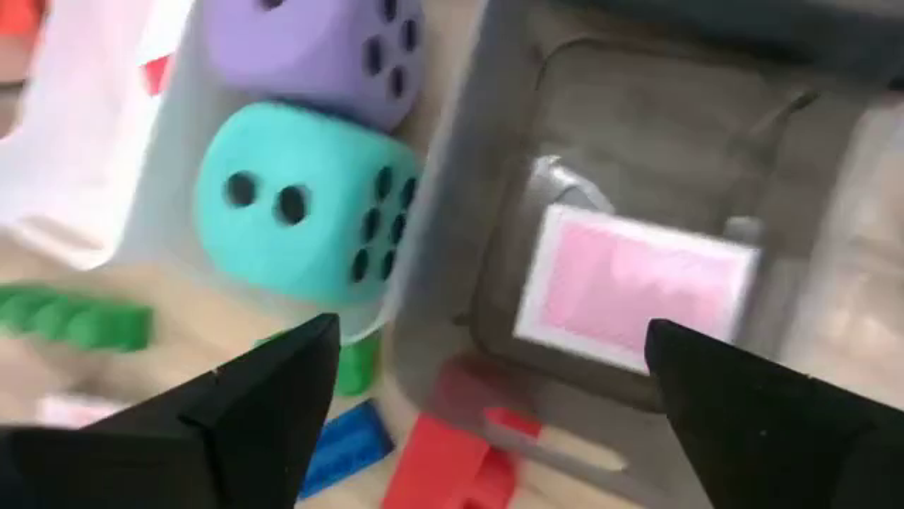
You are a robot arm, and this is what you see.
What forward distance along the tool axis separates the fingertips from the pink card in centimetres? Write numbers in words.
Nine centimetres.
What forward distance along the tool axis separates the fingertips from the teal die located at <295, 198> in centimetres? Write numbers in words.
Nine centimetres.
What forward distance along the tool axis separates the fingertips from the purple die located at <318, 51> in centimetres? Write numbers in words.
Eleven centimetres.
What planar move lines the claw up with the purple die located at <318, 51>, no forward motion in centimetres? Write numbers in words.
Left: seven centimetres / up: seven centimetres.
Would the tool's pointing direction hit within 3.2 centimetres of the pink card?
No.
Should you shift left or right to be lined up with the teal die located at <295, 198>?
Left.
